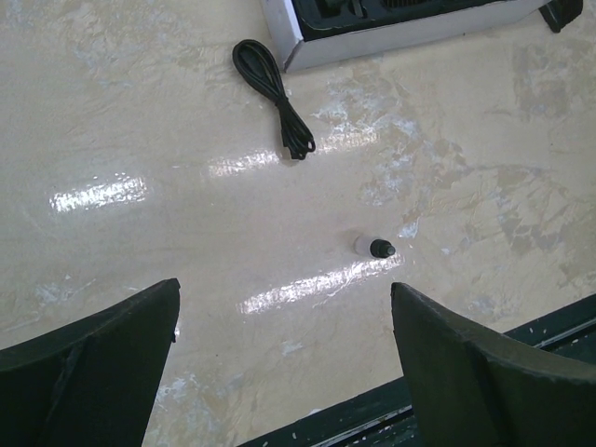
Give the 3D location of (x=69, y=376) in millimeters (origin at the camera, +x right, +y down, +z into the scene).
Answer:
(-50, 32, 77)

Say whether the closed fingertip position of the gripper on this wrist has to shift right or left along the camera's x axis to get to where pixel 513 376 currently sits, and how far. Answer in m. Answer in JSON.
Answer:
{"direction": "right", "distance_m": 0.045}

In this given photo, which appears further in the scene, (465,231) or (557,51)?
(557,51)

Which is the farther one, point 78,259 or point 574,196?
point 574,196

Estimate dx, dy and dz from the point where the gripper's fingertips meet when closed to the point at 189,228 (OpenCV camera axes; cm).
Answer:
(-8.9, -2.3, 15.9)

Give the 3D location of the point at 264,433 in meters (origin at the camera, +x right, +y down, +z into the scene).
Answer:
(-0.037, 0.189, 0.329)

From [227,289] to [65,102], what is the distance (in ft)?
0.64

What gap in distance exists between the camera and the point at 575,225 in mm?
416

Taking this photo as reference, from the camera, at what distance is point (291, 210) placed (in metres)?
0.33

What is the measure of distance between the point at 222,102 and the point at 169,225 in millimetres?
114

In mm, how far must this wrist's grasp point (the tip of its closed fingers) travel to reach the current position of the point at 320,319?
202

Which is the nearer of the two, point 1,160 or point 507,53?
point 1,160

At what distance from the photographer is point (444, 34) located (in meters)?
0.35

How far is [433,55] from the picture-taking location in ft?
1.19

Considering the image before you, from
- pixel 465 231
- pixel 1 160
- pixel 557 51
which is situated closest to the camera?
pixel 1 160

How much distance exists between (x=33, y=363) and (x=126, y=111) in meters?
0.27

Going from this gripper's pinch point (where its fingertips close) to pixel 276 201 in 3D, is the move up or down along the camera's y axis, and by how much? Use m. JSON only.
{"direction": "up", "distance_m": 0.047}

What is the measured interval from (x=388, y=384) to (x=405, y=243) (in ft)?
0.46

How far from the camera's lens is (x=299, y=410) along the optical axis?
0.34 m

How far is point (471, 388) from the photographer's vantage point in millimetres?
79

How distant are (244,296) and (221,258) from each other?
0.130 feet

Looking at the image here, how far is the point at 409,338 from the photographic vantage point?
0.12 meters

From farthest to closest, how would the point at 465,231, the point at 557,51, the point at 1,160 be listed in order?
1. the point at 557,51
2. the point at 465,231
3. the point at 1,160

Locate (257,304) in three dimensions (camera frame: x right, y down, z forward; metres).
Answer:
(-0.041, 0.070, 0.323)

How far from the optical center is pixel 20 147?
10.76 inches

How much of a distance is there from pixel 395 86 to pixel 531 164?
181 millimetres

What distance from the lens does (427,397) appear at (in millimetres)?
105
